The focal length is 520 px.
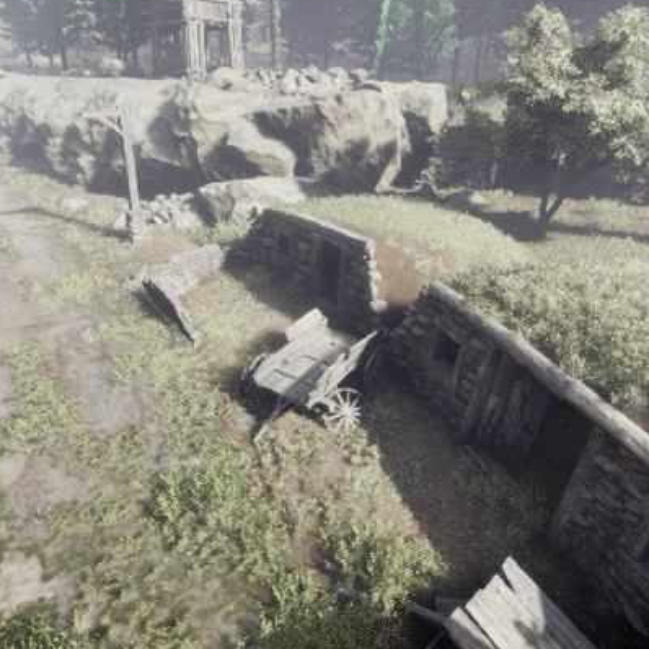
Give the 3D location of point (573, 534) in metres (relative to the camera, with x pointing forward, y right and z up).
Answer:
(9.08, 4.20, -3.50)

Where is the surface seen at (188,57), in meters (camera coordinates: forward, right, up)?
(26.04, -7.03, 13.84)

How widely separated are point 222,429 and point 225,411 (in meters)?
0.58

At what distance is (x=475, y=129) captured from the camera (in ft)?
59.9

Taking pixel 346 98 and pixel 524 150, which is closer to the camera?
pixel 524 150

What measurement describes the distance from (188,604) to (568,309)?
8396mm

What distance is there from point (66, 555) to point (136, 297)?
8.62 metres

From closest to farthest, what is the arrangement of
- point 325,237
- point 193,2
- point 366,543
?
1. point 366,543
2. point 325,237
3. point 193,2

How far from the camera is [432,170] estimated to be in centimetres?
2374

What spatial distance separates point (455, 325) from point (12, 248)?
15.3 metres

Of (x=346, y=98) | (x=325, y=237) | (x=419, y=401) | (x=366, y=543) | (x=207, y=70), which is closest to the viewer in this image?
(x=366, y=543)

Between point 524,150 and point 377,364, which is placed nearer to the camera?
point 377,364

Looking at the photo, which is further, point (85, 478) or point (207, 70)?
point (207, 70)

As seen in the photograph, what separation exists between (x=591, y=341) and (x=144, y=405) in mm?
9141

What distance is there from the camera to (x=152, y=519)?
928cm

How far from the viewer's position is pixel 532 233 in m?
19.0

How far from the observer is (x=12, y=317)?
1423 centimetres

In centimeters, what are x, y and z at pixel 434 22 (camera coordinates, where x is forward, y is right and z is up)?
(3452, 760, 2090)

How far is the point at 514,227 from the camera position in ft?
65.1

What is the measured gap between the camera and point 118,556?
28.5ft

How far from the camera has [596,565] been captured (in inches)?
343

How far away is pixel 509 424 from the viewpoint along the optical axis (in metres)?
10.8

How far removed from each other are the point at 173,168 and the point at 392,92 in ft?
34.5
